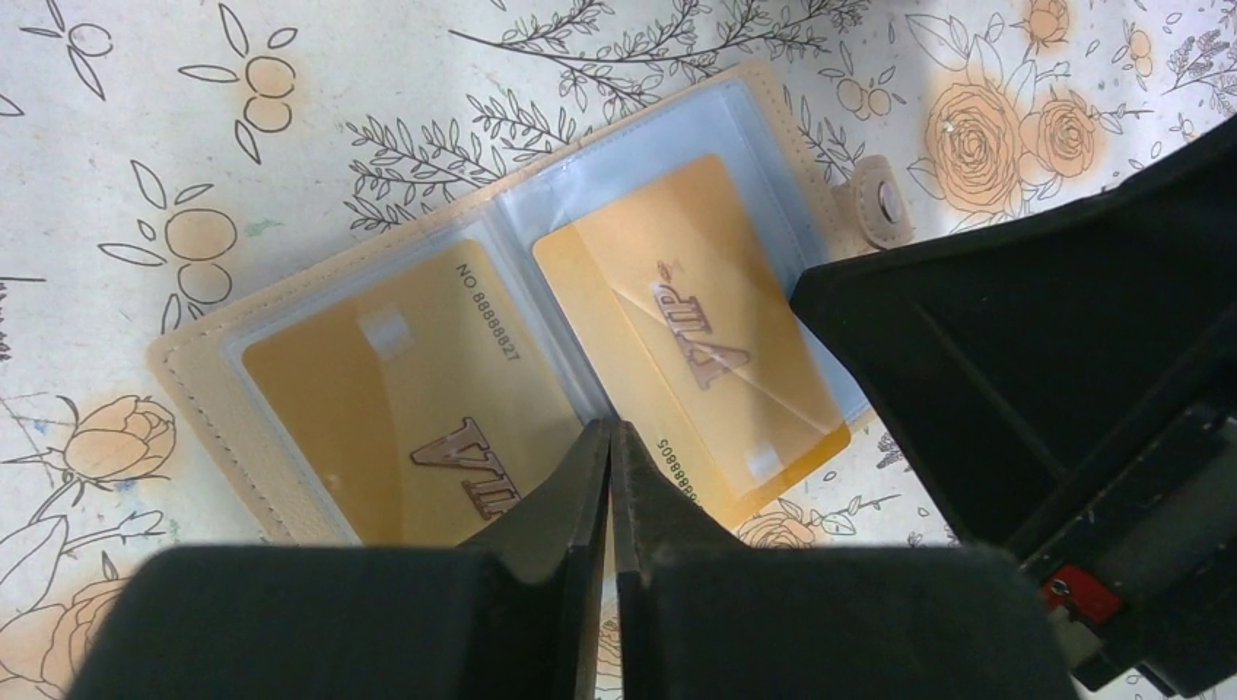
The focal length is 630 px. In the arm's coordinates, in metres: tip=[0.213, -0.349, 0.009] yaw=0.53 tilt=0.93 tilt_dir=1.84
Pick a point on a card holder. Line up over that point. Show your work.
Card holder: at (384, 430)
Where the gripper would land: (604, 432)
Error right in the picture ≈ -0.051 m
Error up in the picture ≈ 0.002 m
Picture right, in the arm's axes = (cos(yaw), sin(yaw)) = (cos(0.53), sin(0.53)) = (0.863, 0.506)
Picture up, in the arm's axes = (-sin(yaw), cos(yaw)) = (-0.506, 0.863)
Move = error right · picture right + error up · picture up = -0.051 · (0.863, 0.506) + 0.002 · (-0.506, 0.863) = (-0.045, -0.024) m
Target = tip + move = (0.213, -0.349) + (-0.045, -0.024) = (0.168, -0.373) m
Length of the move = √((-0.045)² + (-0.024)²) = 0.051 m
Lined up to begin with (within 0.02 m)? 0.051 ≥ 0.02, so no
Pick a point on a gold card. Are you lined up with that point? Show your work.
Gold card: at (406, 379)
Where the gripper would land: (604, 432)
Error right in the picture ≈ -0.047 m
Error up in the picture ≈ 0.013 m
Picture right, in the arm's axes = (cos(yaw), sin(yaw)) = (cos(0.53), sin(0.53)) = (0.863, 0.506)
Picture up, in the arm's axes = (-sin(yaw), cos(yaw)) = (-0.506, 0.863)
Move = error right · picture right + error up · picture up = -0.047 · (0.863, 0.506) + 0.013 · (-0.506, 0.863) = (-0.047, -0.013) m
Target = tip + move = (0.213, -0.349) + (-0.047, -0.013) = (0.166, -0.362) m
Length of the move = √((-0.047)² + (-0.013)²) = 0.049 m
Lined up (within 0.02 m)? 0.049 ≥ 0.02, so no
